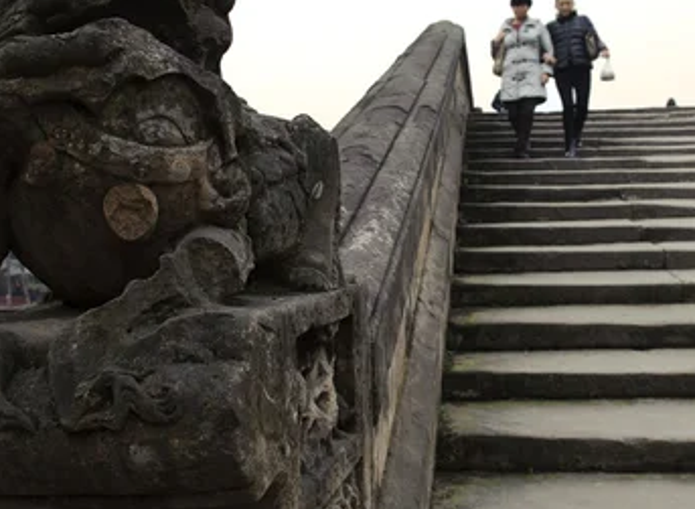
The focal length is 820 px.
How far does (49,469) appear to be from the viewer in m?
1.06

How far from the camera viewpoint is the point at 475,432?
2835mm

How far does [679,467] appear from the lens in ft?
8.96

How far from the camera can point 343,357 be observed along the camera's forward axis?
62.9 inches

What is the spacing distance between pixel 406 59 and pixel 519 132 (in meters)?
1.20

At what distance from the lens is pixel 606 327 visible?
362cm

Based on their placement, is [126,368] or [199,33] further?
[199,33]

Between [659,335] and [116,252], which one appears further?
[659,335]

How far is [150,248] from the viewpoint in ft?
4.16

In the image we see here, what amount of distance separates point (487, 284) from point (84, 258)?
302 cm

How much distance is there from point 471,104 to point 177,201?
803 cm

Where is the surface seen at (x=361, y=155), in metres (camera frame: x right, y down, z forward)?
(0.06, -0.39, 3.29)

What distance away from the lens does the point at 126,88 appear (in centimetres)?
122

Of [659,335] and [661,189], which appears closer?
[659,335]

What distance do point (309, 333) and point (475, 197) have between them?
4.35 m

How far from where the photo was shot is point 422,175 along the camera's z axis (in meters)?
3.58

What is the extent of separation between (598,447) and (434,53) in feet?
15.1

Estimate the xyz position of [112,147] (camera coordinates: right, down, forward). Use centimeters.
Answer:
(-33, -15, 121)

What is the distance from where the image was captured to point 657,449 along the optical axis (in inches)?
108

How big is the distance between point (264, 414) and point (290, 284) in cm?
49

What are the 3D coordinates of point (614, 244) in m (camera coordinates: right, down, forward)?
(1.57, -0.06, 4.73)

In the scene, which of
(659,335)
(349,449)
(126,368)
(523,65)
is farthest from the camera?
(523,65)

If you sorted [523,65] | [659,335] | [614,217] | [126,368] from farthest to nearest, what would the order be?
1. [523,65]
2. [614,217]
3. [659,335]
4. [126,368]
